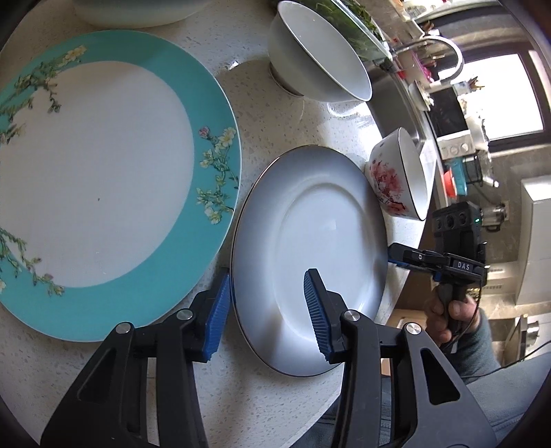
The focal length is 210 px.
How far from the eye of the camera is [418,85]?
0.705m

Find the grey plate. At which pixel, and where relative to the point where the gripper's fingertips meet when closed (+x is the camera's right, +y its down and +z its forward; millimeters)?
[310, 255], offset (33, -10, 42)

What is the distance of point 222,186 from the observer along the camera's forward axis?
122 mm

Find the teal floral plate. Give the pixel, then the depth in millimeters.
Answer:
[103,179], 94 millimeters

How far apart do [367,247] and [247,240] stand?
154 millimetres

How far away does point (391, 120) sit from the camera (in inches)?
33.73

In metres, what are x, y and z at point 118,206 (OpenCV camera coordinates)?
(-0.086, -0.011, 0.099)

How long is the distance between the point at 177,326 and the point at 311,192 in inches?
5.62

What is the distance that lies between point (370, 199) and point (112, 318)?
0.256 metres

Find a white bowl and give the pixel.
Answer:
(317, 59)

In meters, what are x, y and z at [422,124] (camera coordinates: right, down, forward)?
(0.773, -0.511, 0.791)

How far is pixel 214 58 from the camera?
0.467 ft

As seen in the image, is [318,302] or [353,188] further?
[353,188]

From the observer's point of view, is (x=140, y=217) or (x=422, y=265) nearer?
(x=140, y=217)

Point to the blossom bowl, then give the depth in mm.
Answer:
(396, 179), 201 mm

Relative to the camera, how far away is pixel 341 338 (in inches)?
2.75

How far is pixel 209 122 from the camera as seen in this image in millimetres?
125

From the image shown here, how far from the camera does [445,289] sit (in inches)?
8.12

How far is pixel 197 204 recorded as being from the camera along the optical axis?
4.72 inches

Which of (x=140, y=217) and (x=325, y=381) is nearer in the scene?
(x=140, y=217)

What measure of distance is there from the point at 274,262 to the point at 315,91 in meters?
0.145

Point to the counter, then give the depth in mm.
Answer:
(251,114), 163 mm
